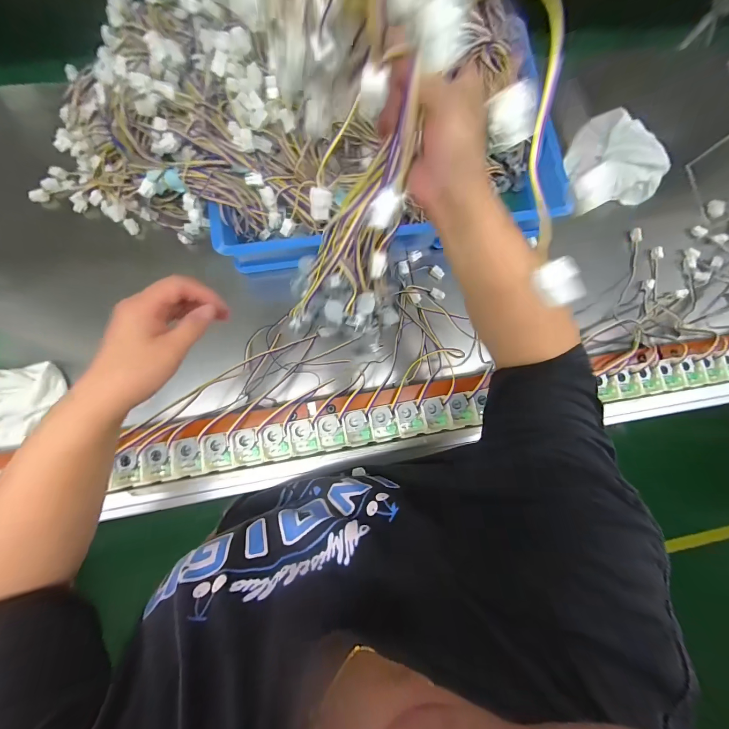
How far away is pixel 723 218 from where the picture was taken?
26.15 inches

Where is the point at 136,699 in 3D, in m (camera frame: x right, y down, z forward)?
(-0.126, 0.186, 0.175)

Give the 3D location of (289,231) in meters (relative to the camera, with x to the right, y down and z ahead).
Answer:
(-0.114, -0.203, 0.482)

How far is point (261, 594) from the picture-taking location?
224mm

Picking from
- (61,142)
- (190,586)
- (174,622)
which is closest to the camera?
(174,622)

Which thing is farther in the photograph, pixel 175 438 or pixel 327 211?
pixel 175 438

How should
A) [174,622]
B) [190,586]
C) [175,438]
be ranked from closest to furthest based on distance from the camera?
[174,622], [190,586], [175,438]

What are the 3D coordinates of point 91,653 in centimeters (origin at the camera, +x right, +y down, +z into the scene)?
(-19.8, 21.0, 22.9)

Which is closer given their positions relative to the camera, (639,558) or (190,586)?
(639,558)

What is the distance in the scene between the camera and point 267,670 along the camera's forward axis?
7.02 inches

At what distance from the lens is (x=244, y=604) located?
0.216m

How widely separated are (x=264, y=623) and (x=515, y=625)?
153mm

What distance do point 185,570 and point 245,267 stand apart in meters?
0.463

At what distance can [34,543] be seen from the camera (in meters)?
0.220

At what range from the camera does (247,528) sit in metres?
0.286

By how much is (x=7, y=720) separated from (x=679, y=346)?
2.421ft

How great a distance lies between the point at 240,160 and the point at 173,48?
0.429 feet

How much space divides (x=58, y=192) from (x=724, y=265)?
1322mm

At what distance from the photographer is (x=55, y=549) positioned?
0.770 ft

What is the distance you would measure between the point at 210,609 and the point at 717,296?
1.026 metres

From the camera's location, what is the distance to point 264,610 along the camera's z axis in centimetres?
21.1

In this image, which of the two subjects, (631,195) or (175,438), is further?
(631,195)

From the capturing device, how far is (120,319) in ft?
0.744
